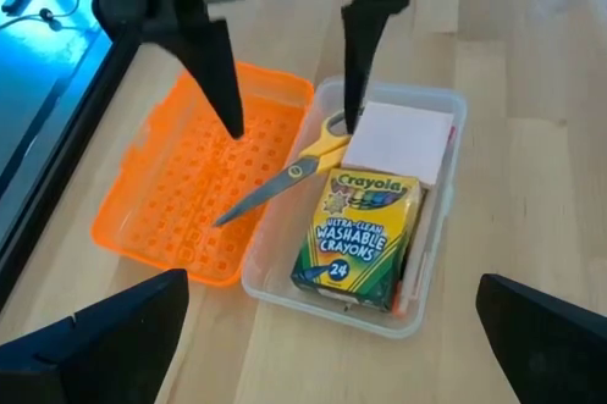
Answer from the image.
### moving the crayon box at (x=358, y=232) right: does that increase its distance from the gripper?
yes

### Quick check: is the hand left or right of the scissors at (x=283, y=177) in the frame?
right

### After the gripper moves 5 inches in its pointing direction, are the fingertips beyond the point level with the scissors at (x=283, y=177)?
no

